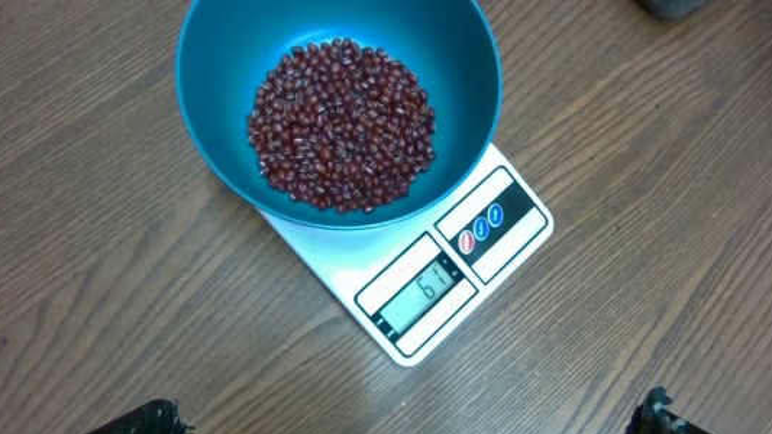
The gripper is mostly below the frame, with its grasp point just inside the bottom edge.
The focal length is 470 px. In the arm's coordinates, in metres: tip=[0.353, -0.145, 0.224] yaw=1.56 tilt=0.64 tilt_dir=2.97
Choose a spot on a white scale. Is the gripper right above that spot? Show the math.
White scale: pixel (413, 272)
Spot straight below the gripper: (369, 368)
Error right in the image ≈ 0.026 m
Error up in the image ≈ 0.064 m
Image right, in the arm's axes = (cos(yaw), sin(yaw)) = (cos(1.56), sin(1.56)) = (0.011, 1.000)
Image up, in the arm's axes = (-sin(yaw), cos(yaw)) = (-1.000, 0.011)
Move = error right × image right + error up × image up = 0.026 × (0.011, 1.000) + 0.064 × (-1.000, 0.011) = (-0.064, 0.027) m
Goal = tip + move = (0.353, -0.145) + (-0.064, 0.027) = (0.289, -0.118) m
Length of the move = √((-0.064)² + 0.027²) = 0.069 m
Lined up (within 0.02 m)? 0.069 ≥ 0.02, so no
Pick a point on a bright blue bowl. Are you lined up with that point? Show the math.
Bright blue bowl: pixel (239, 35)
Spot straight below the gripper: (369, 368)
Error right in the image ≈ -0.084 m
Error up in the image ≈ 0.192 m
Image right, in the arm's axes = (cos(yaw), sin(yaw)) = (cos(1.56), sin(1.56)) = (0.011, 1.000)
Image up, in the arm's axes = (-sin(yaw), cos(yaw)) = (-1.000, 0.011)
Move = error right × image right + error up × image up = -0.084 × (0.011, 1.000) + 0.192 × (-1.000, 0.011) = (-0.193, -0.082) m
Goal = tip + move = (0.353, -0.145) + (-0.193, -0.082) = (0.160, -0.227) m
Length of the move = √((-0.193)² + (-0.082)²) = 0.210 m
Lined up (within 0.02 m)? 0.210 ≥ 0.02, so no
